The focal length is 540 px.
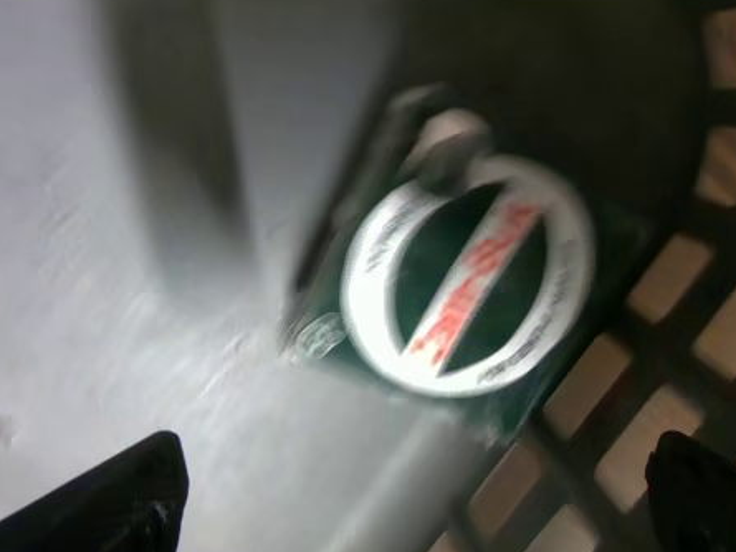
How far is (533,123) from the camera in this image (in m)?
0.12

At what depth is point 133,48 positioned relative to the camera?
0.367 ft

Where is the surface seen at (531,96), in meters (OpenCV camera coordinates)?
(0.039, -0.042, 0.123)

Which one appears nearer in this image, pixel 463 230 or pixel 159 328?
pixel 463 230

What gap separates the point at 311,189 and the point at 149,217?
0.121ft

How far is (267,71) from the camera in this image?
4.56 inches

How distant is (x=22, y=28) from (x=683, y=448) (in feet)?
0.47

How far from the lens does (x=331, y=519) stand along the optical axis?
0.541ft

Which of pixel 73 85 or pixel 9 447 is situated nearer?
pixel 73 85

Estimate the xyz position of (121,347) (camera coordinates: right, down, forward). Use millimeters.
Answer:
(-60, 18, 137)

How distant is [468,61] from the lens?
11.9 cm

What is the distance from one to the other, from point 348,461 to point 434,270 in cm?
7.3

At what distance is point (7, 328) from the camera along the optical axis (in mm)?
132

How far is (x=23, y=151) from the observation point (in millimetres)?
117

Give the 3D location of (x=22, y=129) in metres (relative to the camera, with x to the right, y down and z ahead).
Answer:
(-0.071, -0.030, 0.115)

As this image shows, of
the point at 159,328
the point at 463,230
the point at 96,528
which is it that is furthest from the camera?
the point at 159,328

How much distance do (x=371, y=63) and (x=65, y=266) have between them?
0.273ft

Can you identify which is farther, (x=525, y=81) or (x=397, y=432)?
(x=397, y=432)

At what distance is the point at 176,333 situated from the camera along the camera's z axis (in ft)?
0.45

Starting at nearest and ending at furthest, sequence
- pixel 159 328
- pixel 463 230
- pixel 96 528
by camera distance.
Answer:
1. pixel 96 528
2. pixel 463 230
3. pixel 159 328

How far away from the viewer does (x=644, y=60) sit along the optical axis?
0.12 m

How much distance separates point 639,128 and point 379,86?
0.07 metres

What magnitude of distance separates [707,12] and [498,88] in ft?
0.17
